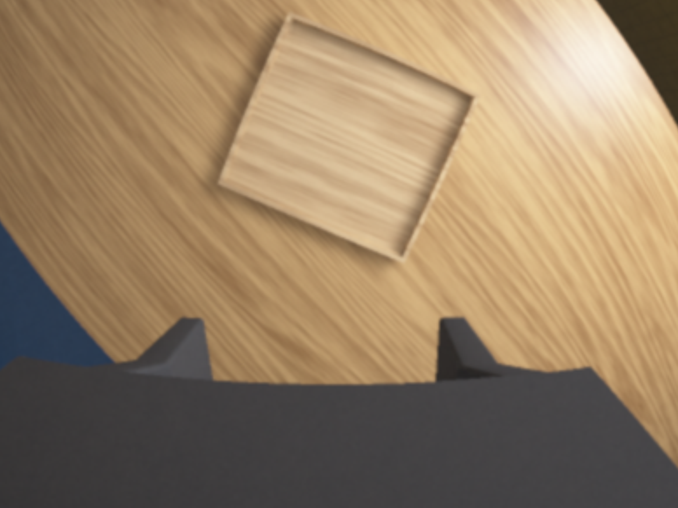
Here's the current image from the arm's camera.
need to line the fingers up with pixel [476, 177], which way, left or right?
Going by the photo, right.
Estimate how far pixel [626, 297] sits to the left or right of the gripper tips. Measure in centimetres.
Looks like 28.7 cm right.
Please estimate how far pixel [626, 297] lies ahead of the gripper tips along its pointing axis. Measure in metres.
It's 0.285 m.
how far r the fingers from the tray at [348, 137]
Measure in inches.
Estimated at 11.2 in.
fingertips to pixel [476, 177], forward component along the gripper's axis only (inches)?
Looks like 11.2 in.
